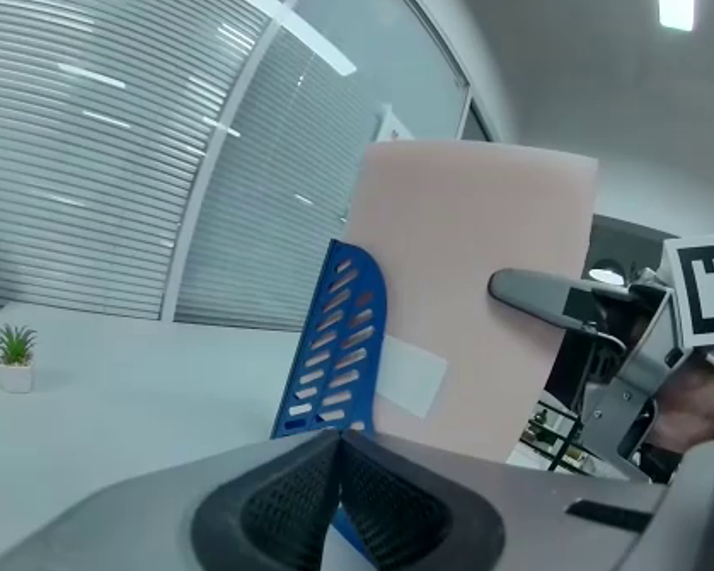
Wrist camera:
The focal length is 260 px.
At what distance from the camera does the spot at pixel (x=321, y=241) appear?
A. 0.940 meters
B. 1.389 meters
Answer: A
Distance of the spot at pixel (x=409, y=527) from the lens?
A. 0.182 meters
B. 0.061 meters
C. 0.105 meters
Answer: B
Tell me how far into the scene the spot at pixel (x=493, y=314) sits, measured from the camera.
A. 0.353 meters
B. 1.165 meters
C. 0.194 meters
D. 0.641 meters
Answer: C
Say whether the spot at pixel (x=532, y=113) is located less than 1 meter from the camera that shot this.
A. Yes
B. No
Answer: B
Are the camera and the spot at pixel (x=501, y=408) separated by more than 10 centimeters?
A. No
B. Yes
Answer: B
